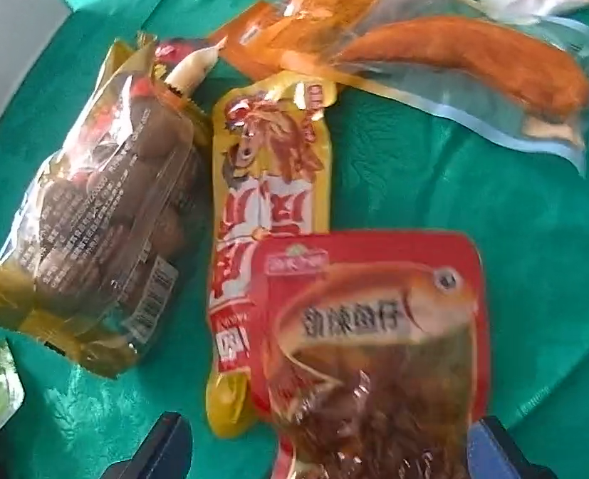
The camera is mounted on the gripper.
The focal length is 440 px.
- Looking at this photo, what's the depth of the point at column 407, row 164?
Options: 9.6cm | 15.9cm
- 15.9cm
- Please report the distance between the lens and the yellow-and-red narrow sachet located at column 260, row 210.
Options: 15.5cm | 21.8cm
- 15.5cm
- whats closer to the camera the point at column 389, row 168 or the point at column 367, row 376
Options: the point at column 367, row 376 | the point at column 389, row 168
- the point at column 367, row 376
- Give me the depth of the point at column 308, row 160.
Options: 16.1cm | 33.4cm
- 16.1cm
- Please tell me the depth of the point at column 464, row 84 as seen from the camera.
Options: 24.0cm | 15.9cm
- 15.9cm
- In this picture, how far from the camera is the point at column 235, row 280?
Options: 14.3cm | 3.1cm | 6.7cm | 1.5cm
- 14.3cm
